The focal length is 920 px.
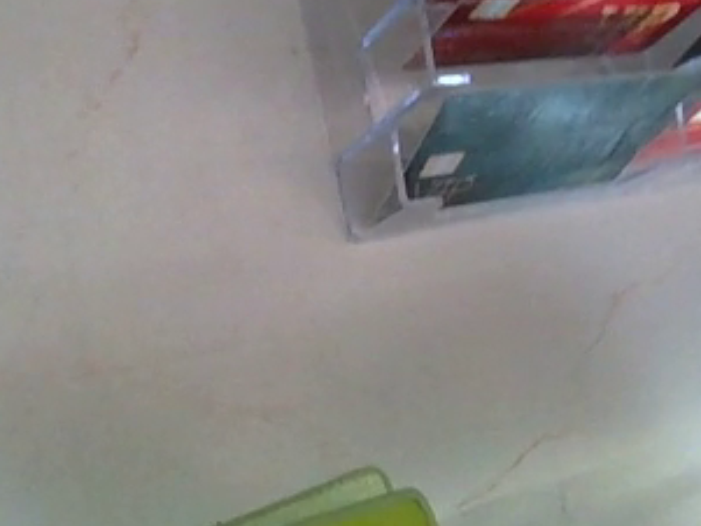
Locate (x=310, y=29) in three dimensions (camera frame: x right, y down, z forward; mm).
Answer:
(-11, -63, 244)

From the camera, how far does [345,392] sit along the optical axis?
24.1cm

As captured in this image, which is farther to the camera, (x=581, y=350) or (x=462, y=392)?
(x=581, y=350)

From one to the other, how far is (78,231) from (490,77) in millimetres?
116

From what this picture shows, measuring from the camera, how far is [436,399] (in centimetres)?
25.3

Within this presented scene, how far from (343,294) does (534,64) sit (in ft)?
0.268

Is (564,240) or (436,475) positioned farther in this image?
(564,240)

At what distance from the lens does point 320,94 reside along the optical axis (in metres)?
0.244

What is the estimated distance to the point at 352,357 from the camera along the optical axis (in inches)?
9.55

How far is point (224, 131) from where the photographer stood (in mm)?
231

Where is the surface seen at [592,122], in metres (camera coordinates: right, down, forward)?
(0.064, -0.038, 0.242)

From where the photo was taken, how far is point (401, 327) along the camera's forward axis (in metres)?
0.250

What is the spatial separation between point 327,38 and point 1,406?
12.4cm

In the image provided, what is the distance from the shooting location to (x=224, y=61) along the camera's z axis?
232mm

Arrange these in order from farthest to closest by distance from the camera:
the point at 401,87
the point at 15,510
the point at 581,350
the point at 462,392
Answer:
the point at 581,350 → the point at 462,392 → the point at 401,87 → the point at 15,510

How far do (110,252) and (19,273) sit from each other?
2.1 centimetres

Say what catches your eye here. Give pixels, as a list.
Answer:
- clear tray (355, 187)

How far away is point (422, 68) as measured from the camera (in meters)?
0.216
